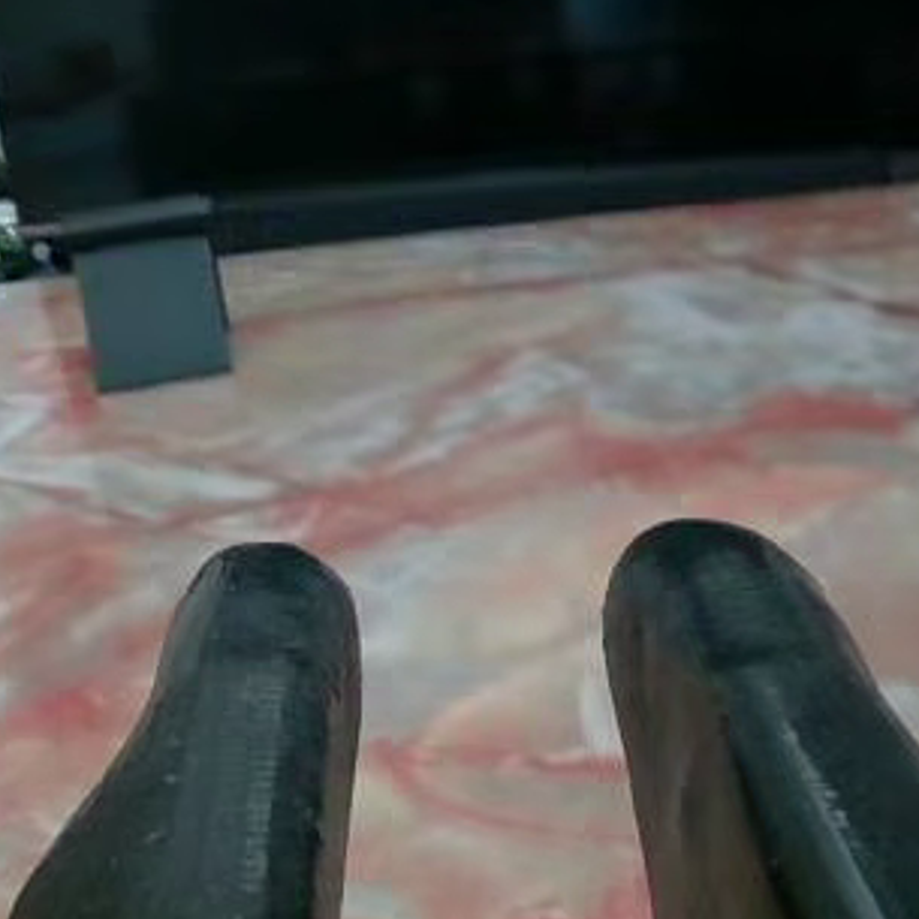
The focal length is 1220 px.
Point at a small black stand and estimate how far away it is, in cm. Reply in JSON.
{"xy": [146, 269], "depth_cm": 58.0}
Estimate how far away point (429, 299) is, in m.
0.665
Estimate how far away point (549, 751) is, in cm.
30.2
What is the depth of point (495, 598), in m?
0.372
